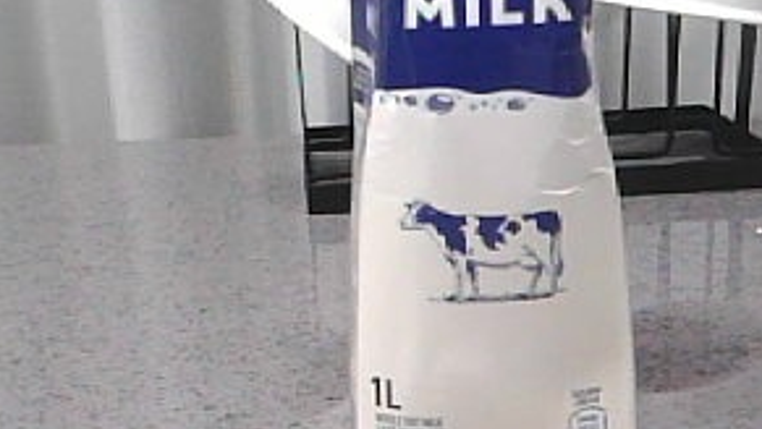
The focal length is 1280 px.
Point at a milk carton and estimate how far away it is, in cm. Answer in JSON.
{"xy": [490, 283], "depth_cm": 30.8}
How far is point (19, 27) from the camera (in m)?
0.763
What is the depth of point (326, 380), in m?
0.418
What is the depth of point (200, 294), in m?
0.505
